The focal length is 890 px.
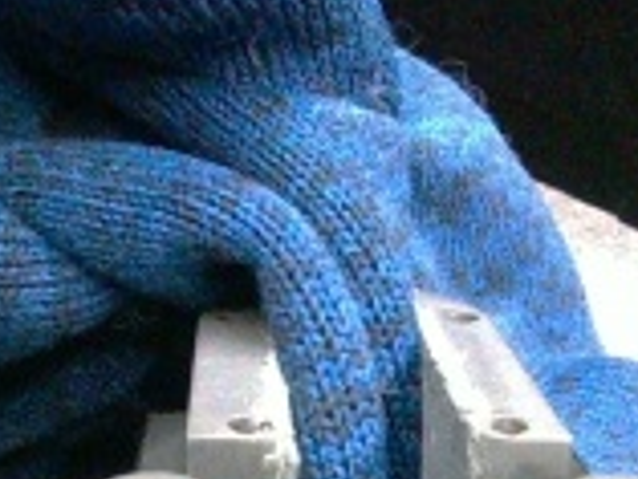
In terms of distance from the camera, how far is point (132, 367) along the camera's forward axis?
109 millimetres

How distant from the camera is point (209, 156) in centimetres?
9.8

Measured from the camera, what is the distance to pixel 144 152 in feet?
0.311

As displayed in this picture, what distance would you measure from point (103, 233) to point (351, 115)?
3.1cm

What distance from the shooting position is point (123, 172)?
0.303ft

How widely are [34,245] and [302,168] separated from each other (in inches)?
1.16

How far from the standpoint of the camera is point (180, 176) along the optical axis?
9.2 centimetres

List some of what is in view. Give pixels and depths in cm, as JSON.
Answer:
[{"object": "blue knit", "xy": [10, 172], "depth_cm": 9.3}]

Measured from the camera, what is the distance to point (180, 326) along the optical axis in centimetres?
10.9

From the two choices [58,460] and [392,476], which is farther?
[58,460]

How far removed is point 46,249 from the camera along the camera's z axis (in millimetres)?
92

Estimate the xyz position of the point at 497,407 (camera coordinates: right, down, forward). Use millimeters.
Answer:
(16, 16, 81)

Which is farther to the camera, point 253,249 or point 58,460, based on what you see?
point 58,460

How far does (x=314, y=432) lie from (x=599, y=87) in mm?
1209

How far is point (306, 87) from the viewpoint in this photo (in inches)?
4.04

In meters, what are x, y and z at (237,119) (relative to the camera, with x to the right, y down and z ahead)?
(-0.009, -0.013, 0.098)

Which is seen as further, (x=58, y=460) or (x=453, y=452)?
(x=58, y=460)
